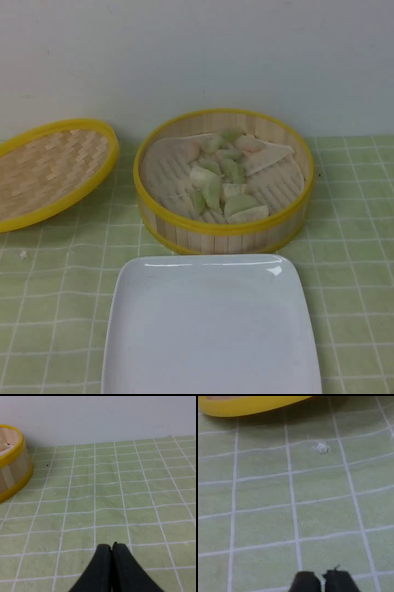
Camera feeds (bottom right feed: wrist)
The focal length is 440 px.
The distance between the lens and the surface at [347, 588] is 102 millimetres.
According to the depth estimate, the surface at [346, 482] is 358 millimetres from the camera.
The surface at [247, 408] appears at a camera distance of 383 millimetres.
